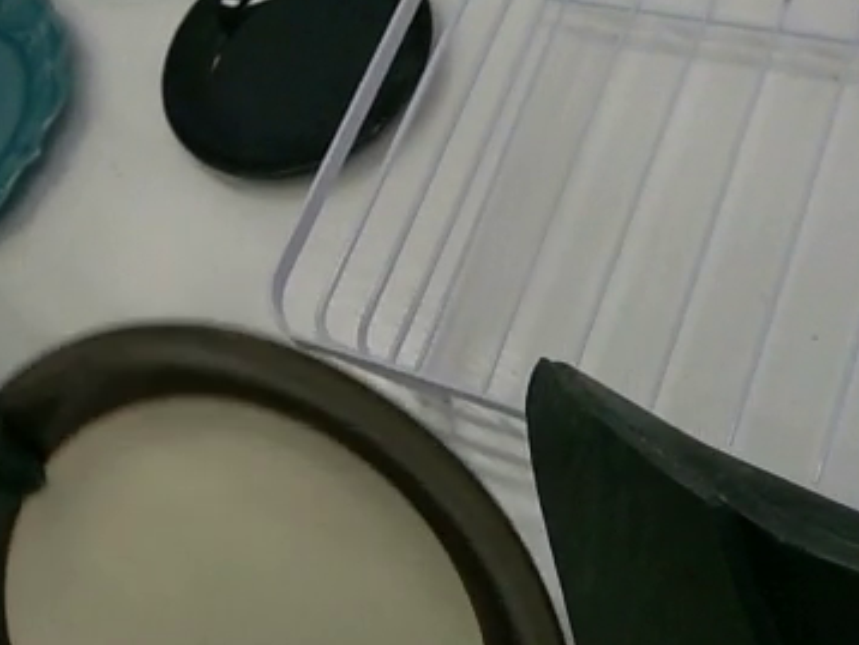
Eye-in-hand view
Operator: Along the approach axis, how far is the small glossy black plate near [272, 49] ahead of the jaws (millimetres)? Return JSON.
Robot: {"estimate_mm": 338}
